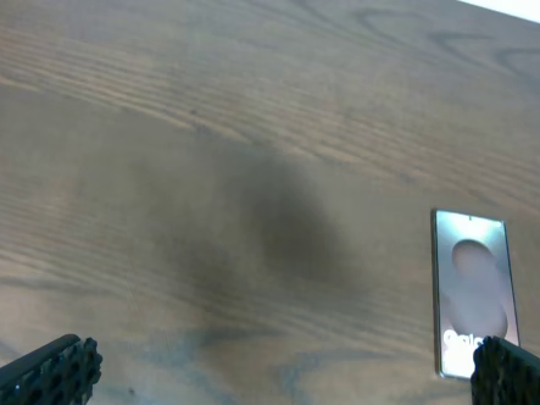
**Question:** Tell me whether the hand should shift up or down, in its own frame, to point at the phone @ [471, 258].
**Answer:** Down

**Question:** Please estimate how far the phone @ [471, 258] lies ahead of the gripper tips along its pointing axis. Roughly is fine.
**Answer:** Roughly 27 centimeters

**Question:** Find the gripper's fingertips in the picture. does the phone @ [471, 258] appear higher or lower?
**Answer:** Higher

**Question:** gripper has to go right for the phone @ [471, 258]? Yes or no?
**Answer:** Yes

